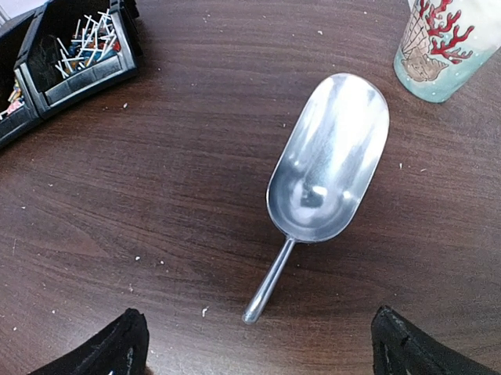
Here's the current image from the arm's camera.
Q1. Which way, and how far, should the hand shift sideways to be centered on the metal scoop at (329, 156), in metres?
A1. right: 0.047

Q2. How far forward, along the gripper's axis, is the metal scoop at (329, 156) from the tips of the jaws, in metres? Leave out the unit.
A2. 0.099

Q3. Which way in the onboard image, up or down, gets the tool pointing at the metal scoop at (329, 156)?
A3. up

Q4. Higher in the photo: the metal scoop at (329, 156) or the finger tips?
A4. the metal scoop at (329, 156)

